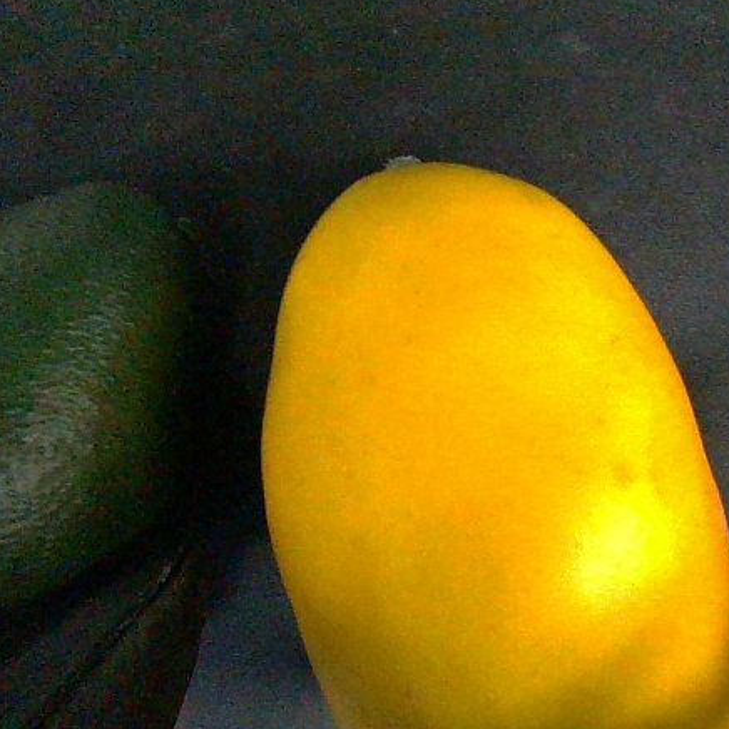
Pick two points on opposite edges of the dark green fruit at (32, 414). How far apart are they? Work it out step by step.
Real span ≈ 6.1 cm
Endpoints: (32, 201), (32, 599)
Apparent span = 599 - 201 = 398 px
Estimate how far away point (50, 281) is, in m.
0.093
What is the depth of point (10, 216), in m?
0.104
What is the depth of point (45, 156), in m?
0.130
